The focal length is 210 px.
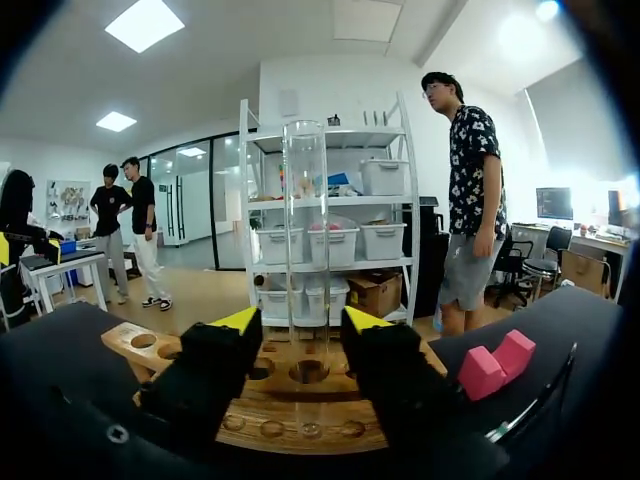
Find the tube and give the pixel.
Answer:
(305, 200)

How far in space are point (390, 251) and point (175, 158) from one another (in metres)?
4.066

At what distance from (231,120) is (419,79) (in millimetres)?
2925

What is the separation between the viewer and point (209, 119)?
119.76 inches

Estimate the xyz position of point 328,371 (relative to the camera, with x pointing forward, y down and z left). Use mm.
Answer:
(96, 75, -12)

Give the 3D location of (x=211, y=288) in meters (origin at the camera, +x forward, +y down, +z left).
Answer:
(2.490, 0.727, 1.242)

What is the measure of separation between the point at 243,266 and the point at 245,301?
134.1cm

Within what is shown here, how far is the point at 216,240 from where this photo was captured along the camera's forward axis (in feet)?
11.034

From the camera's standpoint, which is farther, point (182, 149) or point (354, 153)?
point (182, 149)

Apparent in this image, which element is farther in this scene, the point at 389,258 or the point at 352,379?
the point at 389,258

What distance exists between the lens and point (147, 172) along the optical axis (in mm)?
3489

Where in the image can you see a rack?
(300, 418)

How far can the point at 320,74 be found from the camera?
1.639 meters

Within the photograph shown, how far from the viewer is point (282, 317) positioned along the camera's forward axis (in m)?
1.434

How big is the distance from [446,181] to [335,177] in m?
1.093

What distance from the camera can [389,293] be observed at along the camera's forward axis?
1.340 meters

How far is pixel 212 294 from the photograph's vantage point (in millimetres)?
2288

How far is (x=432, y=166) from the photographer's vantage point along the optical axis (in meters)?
1.637

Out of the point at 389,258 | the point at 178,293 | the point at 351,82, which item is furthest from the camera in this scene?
the point at 178,293
